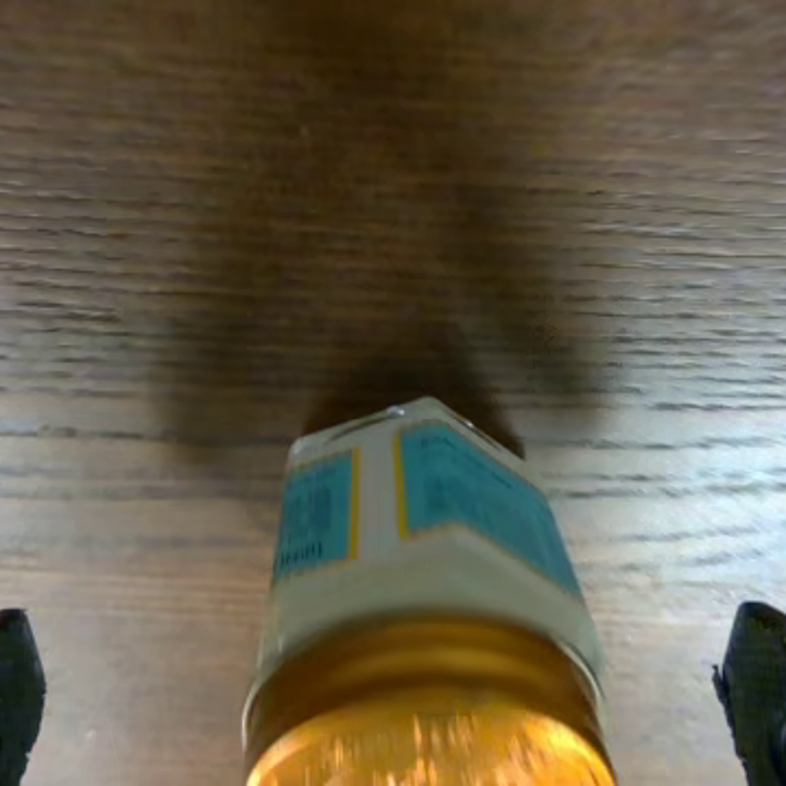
how much do we shift the wrist sideways to center the fingers on the round gold embossed lid near (422, 699)
Give it in cm. Use signs: + is right.

0.4

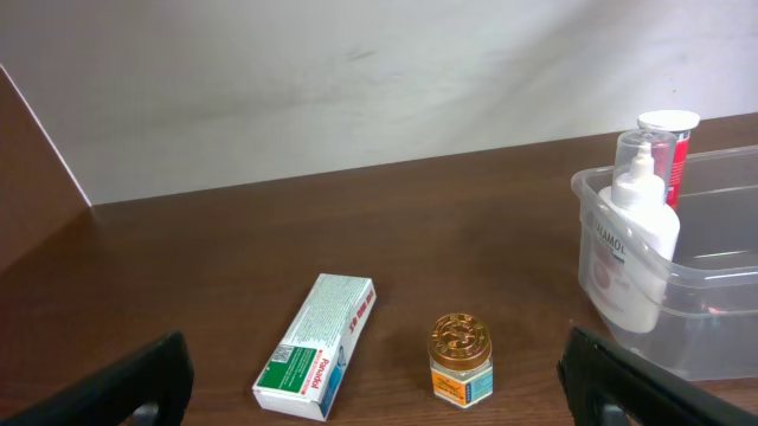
how much do we shift the wrist sideways to center the fingers on the box near (296, 386)
Give it in cm. Use signs: + is right.

-5.5

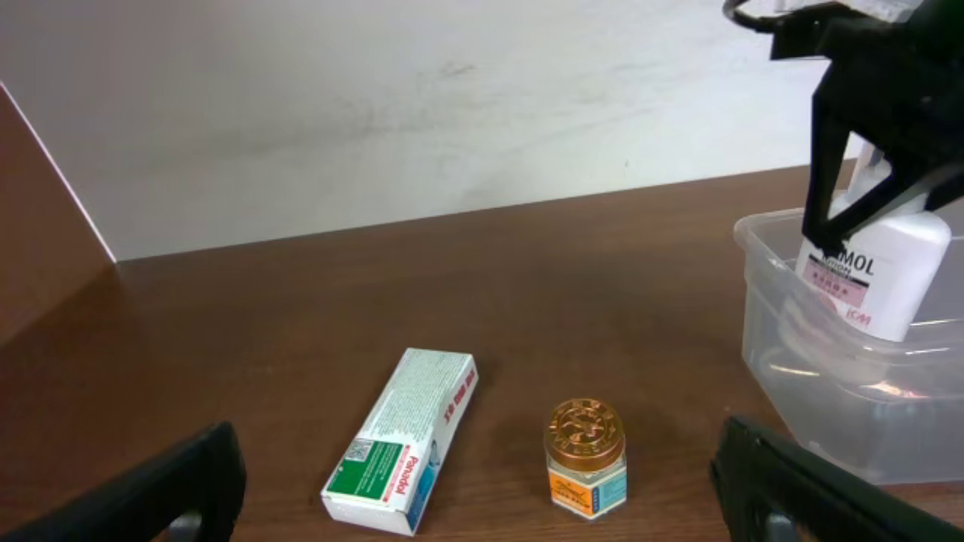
how much do we shift the wrist sideways to center the fingers on the small gold-lidded jar near (583, 431)
Give it in cm. Positive means right.

4.9

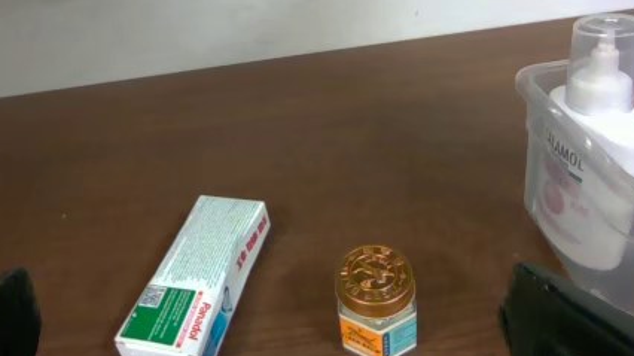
how much do we shift the wrist sideways to center the fingers on the box near (170, 337)
Give it in cm. Positive means right.

-5.5

